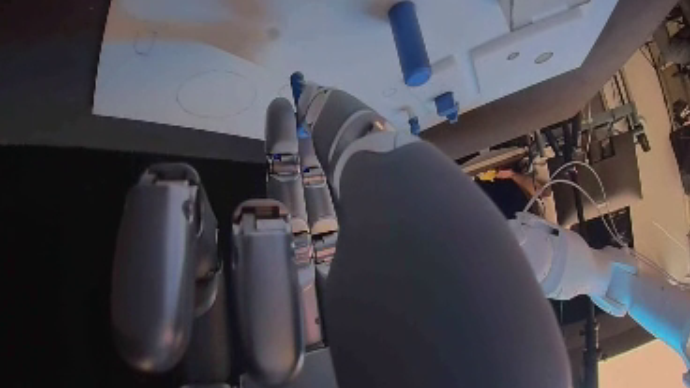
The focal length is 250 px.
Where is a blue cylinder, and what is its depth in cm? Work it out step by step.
Position in the image: (404, 25)
Edge pixels: (399, 2), (420, 85)
Apparent size = √((420 − 399)² + (85 − 2)²) = 86 px
Real size ≈ 4.3 cm
Distance from the camera = focal length × real size ÷ apparent size = 250 × 4.3 ÷ 86 = 12.5 cm
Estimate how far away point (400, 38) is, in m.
0.13
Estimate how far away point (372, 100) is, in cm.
25.0
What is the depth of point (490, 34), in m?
0.18
